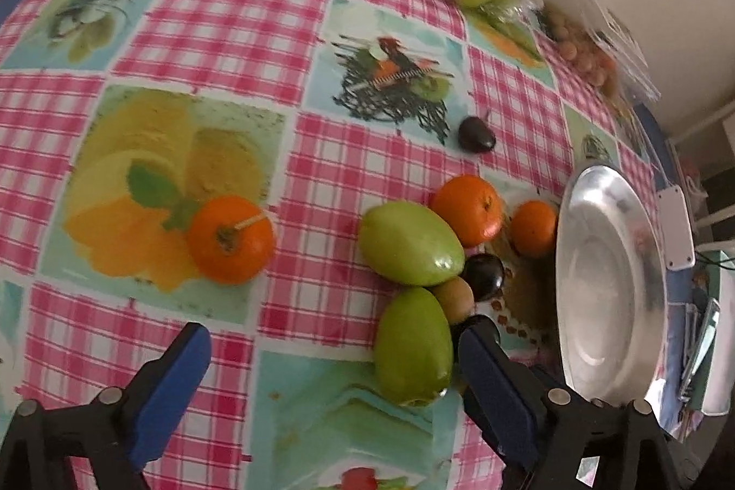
Q1. What's the camera's distance to the green mango at (403, 240)? Use a full sentence.
A1. The picture puts the green mango at (403, 240) at a depth of 14.5 cm.

Q2. Is the width of the green mango at (403, 240) above 6 cm? Return a boolean.
A2. false

Q3. Say which is more distant from the camera: the small dark fruit at (476, 137) or the orange at (467, 203). Use a full sentence.
A3. Between the small dark fruit at (476, 137) and the orange at (467, 203), the greater distance from the camera belongs to the small dark fruit.

